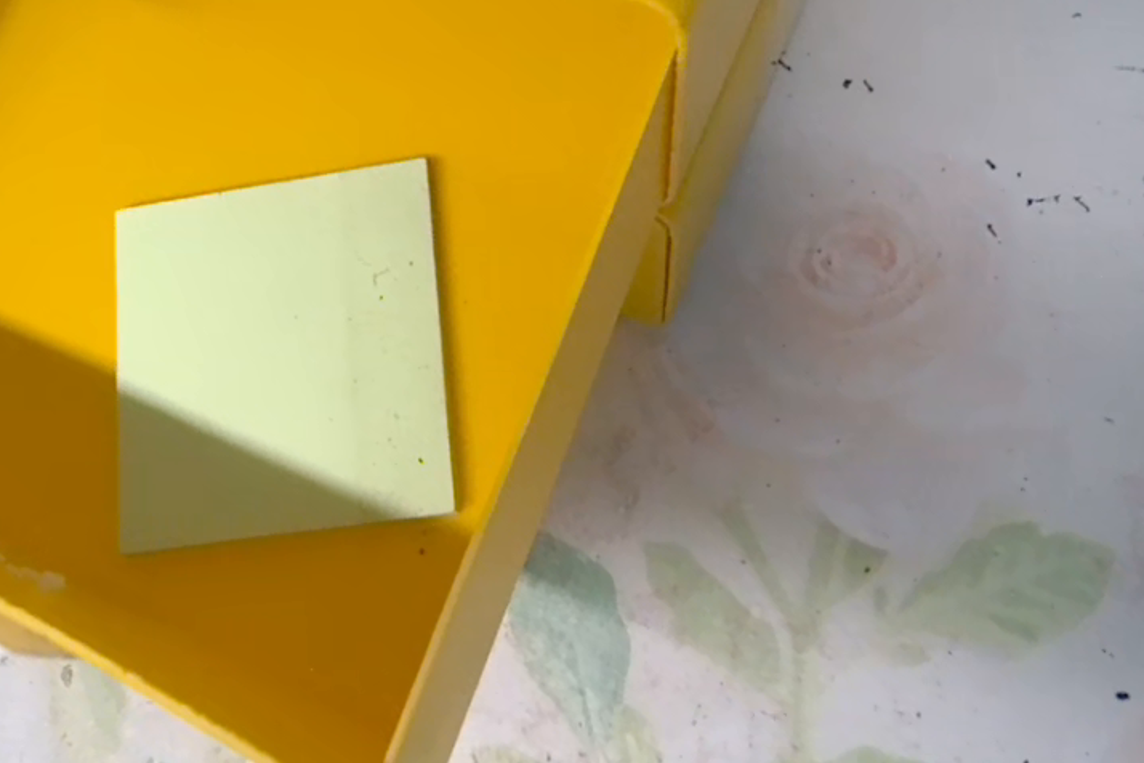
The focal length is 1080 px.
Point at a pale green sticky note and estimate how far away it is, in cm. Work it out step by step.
Location: (284, 379)
Opposite edges: (260, 187), (289, 533)
Size in the image = sqrt((289 - 260)**2 + (533 - 187)**2) = 347 px
Actual size ~ 7.5 cm
Distance from the camera = focal length * actual size / size in the image = 1080 * 7.5 / 347 = 23.3 cm
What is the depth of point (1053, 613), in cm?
28.2
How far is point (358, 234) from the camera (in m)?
0.25
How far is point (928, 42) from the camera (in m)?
0.34
